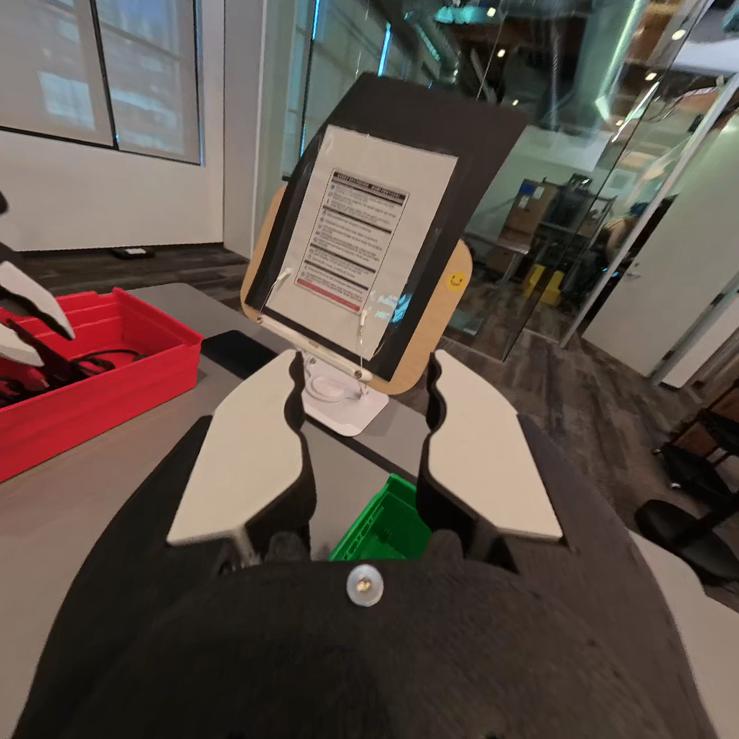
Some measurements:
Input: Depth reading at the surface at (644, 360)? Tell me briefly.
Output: The camera is 11.2 feet from the surface at (644, 360).
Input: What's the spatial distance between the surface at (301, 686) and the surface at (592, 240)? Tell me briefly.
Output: About 19.0 feet apart.
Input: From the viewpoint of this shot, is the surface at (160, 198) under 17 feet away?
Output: yes
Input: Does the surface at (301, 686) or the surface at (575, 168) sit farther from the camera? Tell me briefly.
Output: The surface at (575, 168) is further.
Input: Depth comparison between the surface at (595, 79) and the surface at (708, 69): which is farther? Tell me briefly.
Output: The surface at (595, 79) is the more distant one.
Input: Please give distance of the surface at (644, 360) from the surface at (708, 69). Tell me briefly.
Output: Estimated: 8.1 feet.
